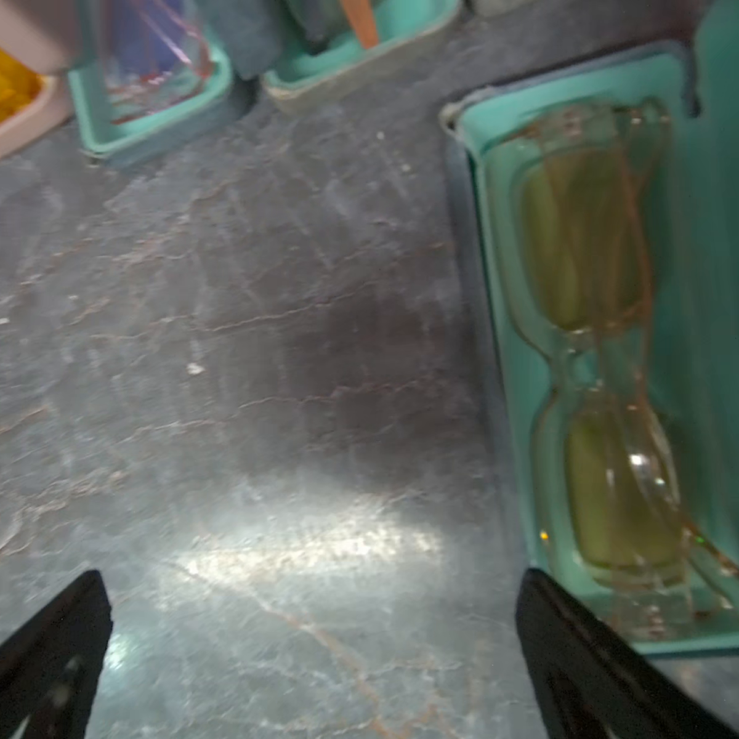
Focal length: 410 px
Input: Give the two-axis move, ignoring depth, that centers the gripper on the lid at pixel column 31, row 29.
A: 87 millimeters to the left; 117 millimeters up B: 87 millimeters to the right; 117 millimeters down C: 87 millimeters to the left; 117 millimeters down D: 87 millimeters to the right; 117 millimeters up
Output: A
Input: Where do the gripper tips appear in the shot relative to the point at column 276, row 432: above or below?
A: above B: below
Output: B
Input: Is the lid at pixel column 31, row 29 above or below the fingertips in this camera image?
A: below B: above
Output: B
